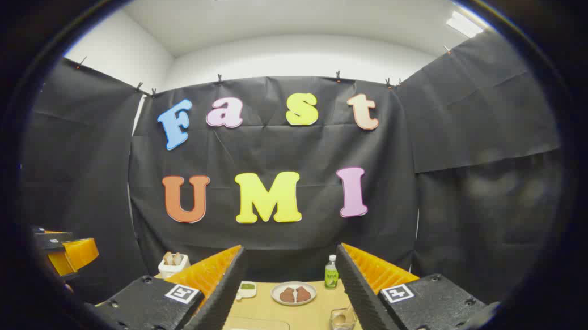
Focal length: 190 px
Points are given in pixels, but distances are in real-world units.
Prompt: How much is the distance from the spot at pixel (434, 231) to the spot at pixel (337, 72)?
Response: 1417mm

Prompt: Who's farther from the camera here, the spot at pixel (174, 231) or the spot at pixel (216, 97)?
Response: the spot at pixel (216, 97)

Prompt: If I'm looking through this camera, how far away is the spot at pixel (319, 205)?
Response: 956mm

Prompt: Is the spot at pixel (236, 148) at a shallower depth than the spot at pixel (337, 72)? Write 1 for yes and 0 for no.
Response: 1

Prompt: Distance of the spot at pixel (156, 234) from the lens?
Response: 764mm

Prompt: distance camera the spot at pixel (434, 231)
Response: 747mm

